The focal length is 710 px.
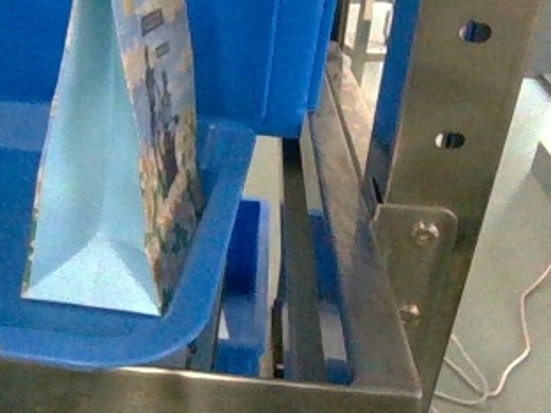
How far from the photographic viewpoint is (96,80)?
252 mm

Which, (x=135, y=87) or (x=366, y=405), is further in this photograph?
(x=135, y=87)

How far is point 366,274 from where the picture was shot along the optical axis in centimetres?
29.5

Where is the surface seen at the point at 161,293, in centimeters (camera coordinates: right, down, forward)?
(-4.5, 3.4, 27.9)

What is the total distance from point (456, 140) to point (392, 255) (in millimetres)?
64

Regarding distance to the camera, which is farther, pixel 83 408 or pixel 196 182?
pixel 196 182

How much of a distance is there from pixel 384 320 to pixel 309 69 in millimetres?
234

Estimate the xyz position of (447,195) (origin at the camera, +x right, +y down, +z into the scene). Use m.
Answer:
(0.079, -0.006, 0.332)

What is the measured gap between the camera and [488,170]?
0.326m

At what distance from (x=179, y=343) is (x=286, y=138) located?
27.0cm

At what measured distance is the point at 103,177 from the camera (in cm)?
26.9

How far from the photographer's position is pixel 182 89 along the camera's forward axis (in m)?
0.343

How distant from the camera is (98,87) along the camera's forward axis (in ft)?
0.834

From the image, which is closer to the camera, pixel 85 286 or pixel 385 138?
pixel 85 286

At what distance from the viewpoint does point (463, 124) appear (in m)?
0.313

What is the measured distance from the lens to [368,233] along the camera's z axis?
33.2cm

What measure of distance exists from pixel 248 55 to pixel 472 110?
6.82 inches

